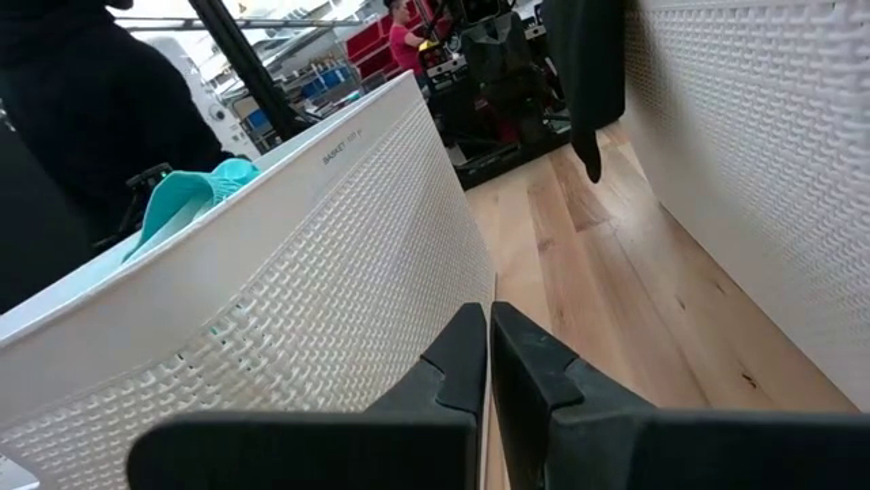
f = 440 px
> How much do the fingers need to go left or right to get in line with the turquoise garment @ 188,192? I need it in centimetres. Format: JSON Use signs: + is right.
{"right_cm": -19.0}
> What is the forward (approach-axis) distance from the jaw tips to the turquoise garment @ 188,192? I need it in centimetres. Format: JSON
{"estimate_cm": 20.6}
